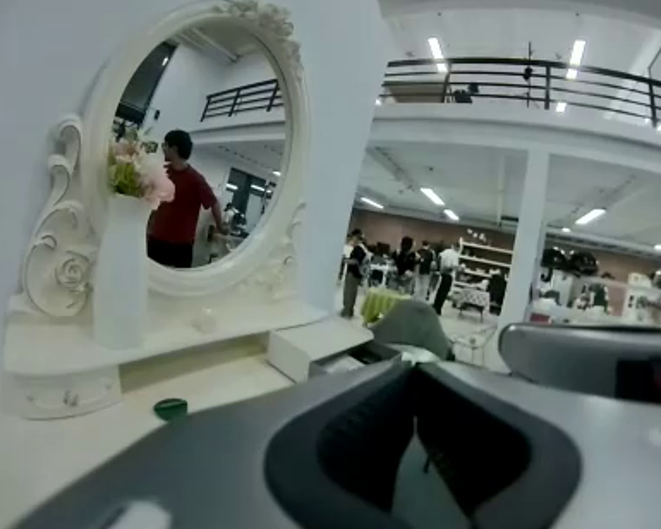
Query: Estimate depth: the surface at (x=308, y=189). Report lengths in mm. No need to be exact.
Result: 846 mm
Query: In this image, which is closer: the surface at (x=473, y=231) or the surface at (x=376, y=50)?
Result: the surface at (x=376, y=50)
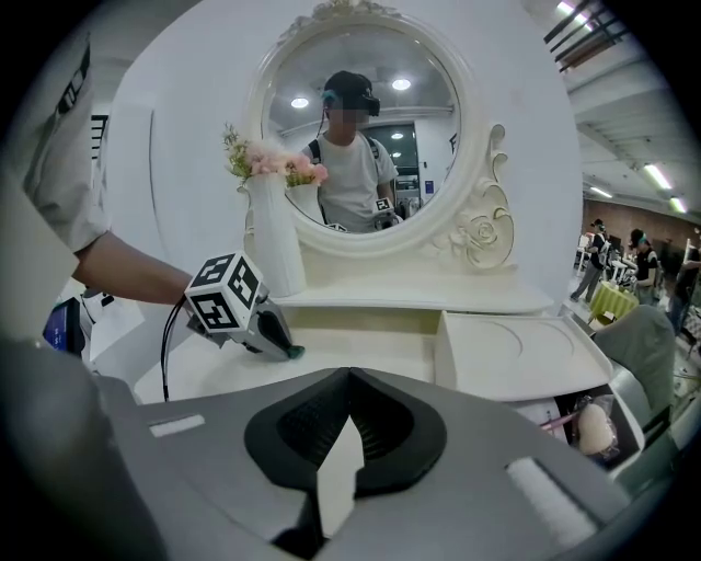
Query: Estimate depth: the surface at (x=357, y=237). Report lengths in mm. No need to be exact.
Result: 347 mm
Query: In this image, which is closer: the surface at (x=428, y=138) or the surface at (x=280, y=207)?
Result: the surface at (x=280, y=207)
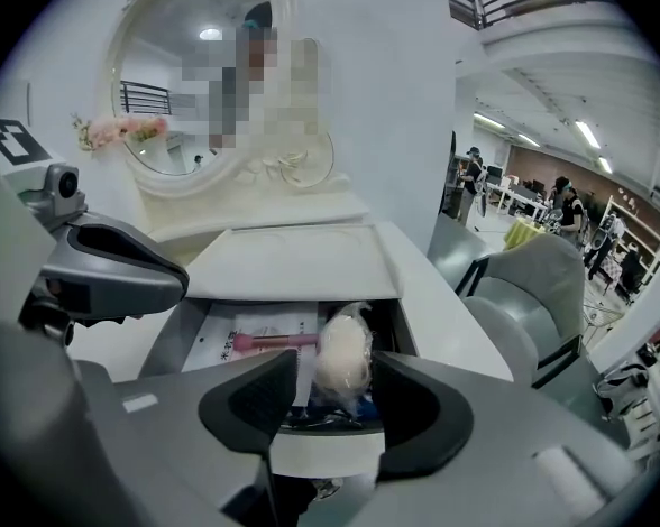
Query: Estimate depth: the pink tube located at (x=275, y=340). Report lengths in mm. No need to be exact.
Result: 164 mm
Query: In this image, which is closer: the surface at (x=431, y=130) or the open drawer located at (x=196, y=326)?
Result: the open drawer located at (x=196, y=326)
